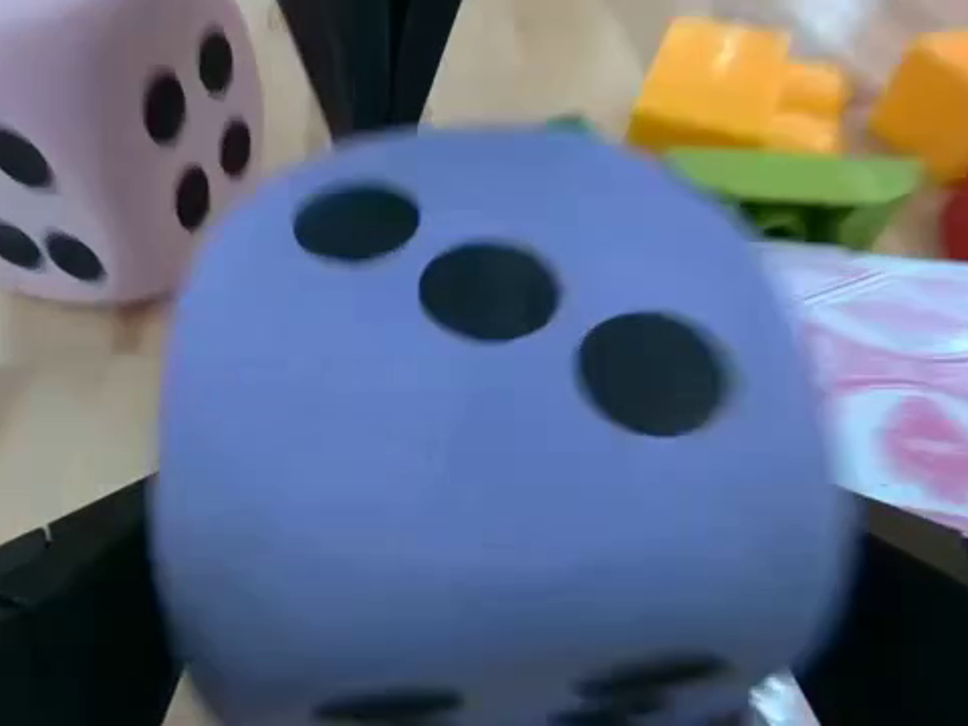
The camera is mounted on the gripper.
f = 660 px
If the die @ [47, 122] were packed so it is in the same image column as the green block @ [823, 198], would that mean pushing it left?
no
Sweeping a vertical line from the image's left edge toward its right, would it reach the die @ [47, 122] before the green block @ [823, 198]?
yes
